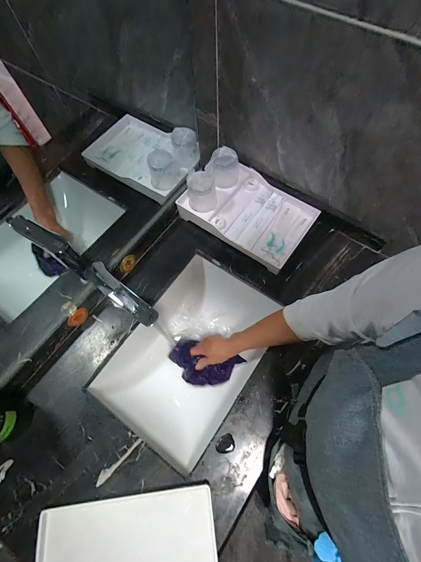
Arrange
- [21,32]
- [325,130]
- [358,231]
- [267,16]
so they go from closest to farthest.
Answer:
[267,16] → [325,130] → [358,231] → [21,32]

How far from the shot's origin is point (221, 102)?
0.655 meters

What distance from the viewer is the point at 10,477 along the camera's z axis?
19.27 inches

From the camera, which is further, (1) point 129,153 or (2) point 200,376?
(1) point 129,153

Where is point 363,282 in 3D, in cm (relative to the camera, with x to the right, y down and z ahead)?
(19.5, 0.4, 31.5)

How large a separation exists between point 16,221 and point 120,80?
0.553 metres

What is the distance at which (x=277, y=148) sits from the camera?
66.4cm

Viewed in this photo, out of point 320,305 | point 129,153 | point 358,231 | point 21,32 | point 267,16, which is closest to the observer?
point 320,305

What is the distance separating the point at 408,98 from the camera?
1.405 ft

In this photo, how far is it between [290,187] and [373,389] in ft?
1.961

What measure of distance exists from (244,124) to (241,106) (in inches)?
1.45

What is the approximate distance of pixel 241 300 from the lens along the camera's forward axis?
75.9cm

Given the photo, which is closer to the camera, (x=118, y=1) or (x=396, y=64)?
(x=396, y=64)

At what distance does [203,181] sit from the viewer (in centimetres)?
63.6

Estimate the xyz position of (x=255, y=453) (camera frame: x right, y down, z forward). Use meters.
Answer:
(0.092, 0.351, 0.482)

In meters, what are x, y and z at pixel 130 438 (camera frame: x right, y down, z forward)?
(-0.166, 0.332, 0.509)

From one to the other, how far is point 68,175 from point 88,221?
5.84 inches

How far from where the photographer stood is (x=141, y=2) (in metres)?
0.611

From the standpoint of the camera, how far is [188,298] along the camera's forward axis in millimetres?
760

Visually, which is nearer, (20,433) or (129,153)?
(20,433)

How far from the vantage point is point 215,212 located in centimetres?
69.5

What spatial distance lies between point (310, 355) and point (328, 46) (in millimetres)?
575

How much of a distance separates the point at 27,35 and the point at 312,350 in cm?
130.2
